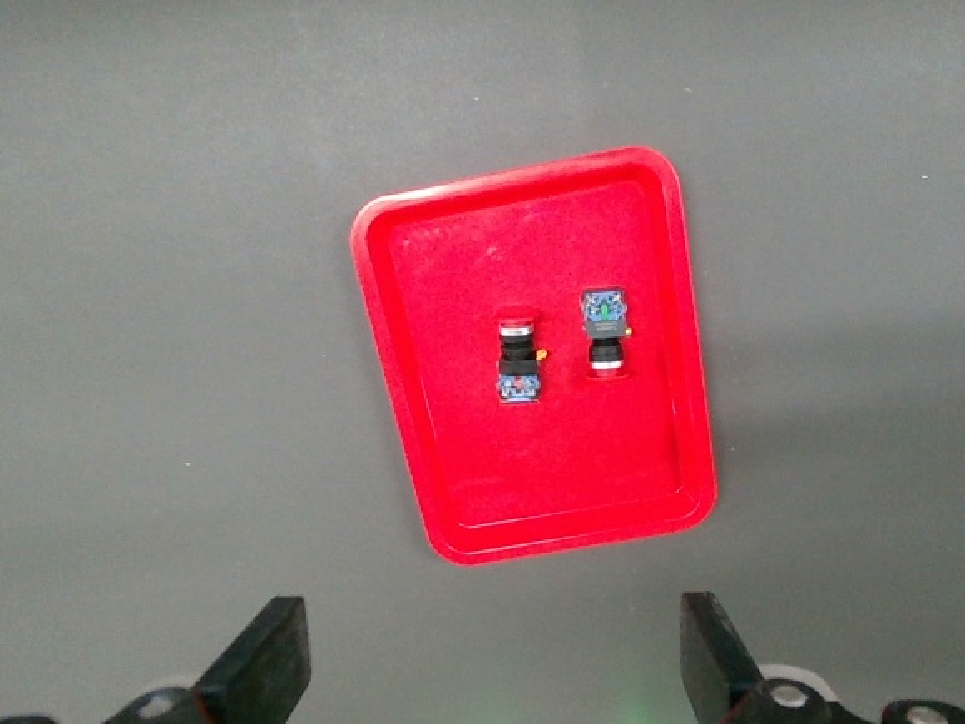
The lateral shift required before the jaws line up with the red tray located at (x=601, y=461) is 6.9 centimetres right.
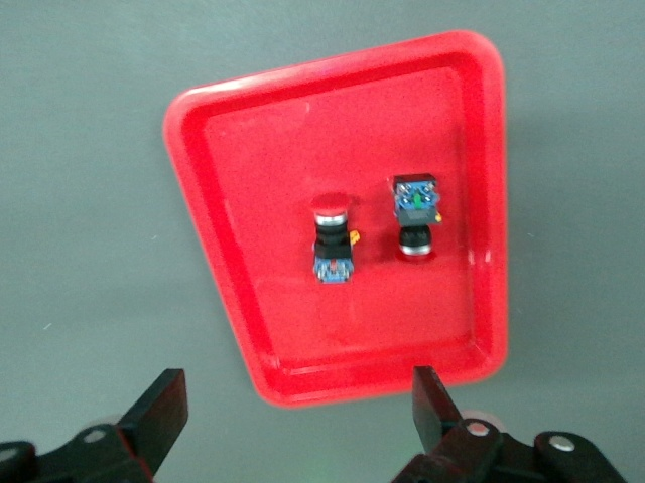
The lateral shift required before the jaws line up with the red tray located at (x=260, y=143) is 4.6 centimetres left.
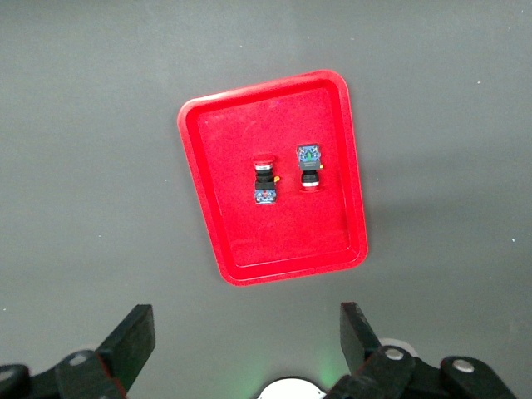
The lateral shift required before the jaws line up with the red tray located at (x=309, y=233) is 8.3 centimetres right.
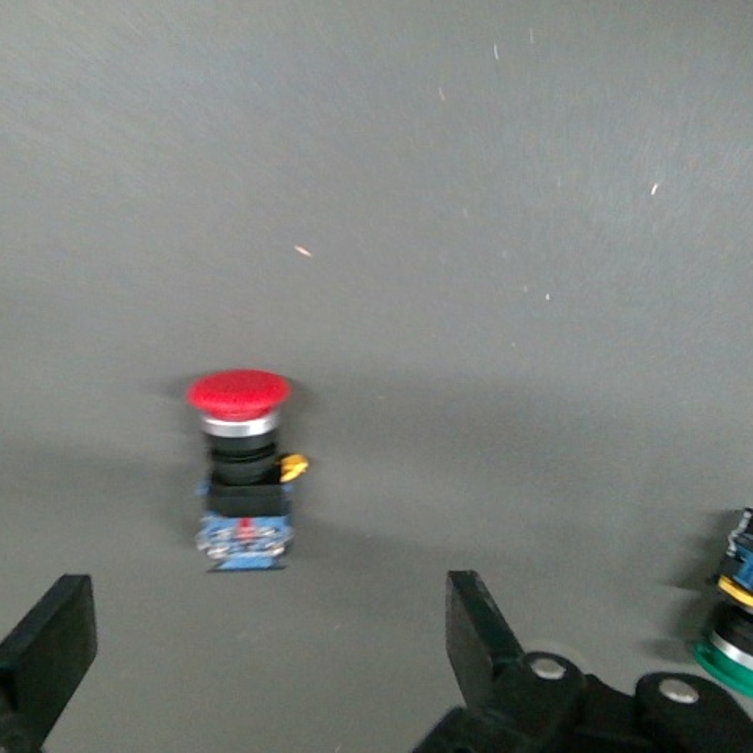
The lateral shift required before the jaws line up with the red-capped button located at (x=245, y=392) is 1.5 centimetres left.
